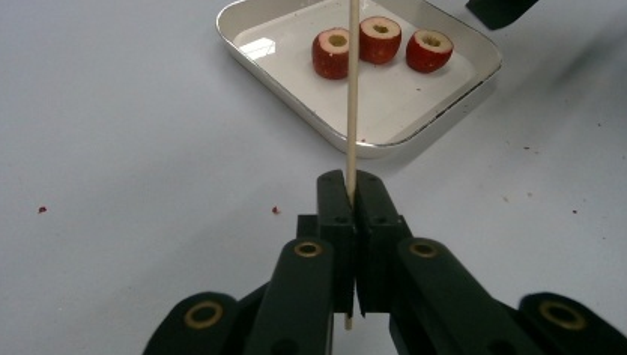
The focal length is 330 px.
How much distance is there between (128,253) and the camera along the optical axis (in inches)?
5.33

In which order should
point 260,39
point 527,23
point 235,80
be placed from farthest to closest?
point 527,23
point 260,39
point 235,80

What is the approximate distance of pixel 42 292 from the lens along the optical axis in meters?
0.124

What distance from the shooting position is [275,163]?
0.170 metres

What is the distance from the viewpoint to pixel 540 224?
0.165 m

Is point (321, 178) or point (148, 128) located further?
point (148, 128)

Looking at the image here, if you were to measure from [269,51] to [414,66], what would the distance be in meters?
0.097

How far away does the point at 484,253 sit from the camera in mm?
153

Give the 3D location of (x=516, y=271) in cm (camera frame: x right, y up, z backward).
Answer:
(9.3, -4.3, -14.9)

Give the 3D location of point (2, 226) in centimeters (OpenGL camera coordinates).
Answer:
(-13.1, -2.1, -13.6)

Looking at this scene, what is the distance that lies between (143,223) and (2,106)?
0.110 metres

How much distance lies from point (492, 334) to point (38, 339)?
14.6 cm

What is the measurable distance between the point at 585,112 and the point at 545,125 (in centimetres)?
4.0

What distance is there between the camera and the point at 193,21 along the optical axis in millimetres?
231

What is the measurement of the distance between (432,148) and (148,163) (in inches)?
6.02

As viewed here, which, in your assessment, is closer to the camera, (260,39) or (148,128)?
(148,128)

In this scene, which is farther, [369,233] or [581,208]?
[581,208]

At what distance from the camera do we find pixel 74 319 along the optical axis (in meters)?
0.120

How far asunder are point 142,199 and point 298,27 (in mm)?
161

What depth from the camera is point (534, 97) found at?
0.225 meters

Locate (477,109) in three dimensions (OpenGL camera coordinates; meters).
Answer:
(0.106, 0.044, -0.211)

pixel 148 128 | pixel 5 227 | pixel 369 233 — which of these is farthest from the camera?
pixel 148 128

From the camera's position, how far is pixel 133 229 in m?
0.141
